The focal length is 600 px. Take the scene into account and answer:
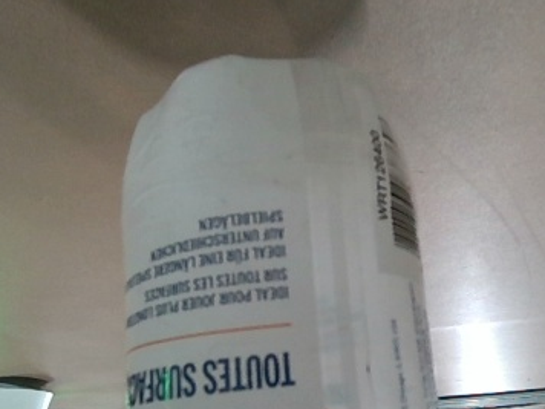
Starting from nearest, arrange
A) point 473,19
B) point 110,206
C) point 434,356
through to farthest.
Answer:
point 473,19 < point 110,206 < point 434,356

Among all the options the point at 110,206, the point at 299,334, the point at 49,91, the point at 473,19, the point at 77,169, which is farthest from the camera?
the point at 110,206

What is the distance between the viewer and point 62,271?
37.4 centimetres

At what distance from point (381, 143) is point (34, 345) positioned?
1.718ft

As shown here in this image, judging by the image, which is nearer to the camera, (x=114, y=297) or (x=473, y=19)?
(x=473, y=19)

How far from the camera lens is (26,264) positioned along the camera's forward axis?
1.182ft

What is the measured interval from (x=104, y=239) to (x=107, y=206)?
46 mm

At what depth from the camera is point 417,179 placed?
0.263 m

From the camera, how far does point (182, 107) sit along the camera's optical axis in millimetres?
136

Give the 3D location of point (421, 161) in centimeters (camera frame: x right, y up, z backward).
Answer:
(6.3, 1.8, -24.7)

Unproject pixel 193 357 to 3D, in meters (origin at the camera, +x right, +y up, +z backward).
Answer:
(-0.015, -0.030, -0.114)

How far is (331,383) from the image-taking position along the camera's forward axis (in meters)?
0.109

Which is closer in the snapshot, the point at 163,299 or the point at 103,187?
the point at 163,299

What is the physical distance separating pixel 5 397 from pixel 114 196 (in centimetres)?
57.9

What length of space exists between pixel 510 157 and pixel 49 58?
0.574 feet

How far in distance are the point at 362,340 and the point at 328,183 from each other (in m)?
0.033

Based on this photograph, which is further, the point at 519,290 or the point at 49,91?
the point at 519,290

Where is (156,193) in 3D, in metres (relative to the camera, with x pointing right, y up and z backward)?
(-0.024, 0.002, -0.132)

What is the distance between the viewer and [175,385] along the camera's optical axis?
0.115 metres

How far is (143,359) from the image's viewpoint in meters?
0.123

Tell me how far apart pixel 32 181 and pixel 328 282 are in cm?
18.4

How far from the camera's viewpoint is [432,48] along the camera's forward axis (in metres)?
0.181

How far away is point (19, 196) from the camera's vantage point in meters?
0.274
